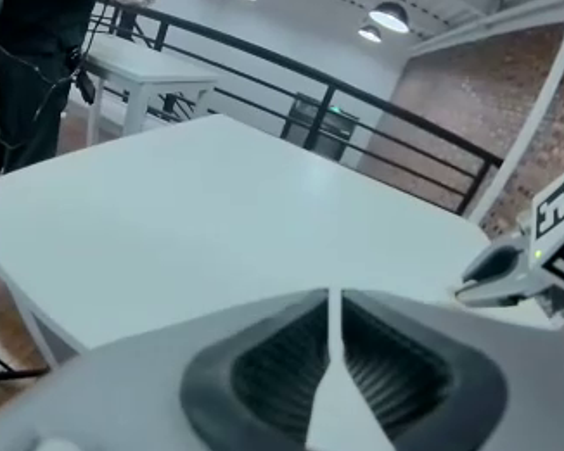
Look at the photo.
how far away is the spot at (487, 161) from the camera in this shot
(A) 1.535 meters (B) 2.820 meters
(A) 1.535 meters
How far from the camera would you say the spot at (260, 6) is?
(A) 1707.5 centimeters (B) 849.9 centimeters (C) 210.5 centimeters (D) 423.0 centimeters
(D) 423.0 centimeters
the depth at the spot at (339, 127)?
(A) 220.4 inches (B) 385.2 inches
(A) 220.4 inches
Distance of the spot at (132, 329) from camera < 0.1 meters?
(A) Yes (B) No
(B) No
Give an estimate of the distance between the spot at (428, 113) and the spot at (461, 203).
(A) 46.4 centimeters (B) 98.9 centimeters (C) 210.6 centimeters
(C) 210.6 centimeters
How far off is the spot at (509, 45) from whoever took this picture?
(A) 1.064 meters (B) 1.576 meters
(B) 1.576 meters
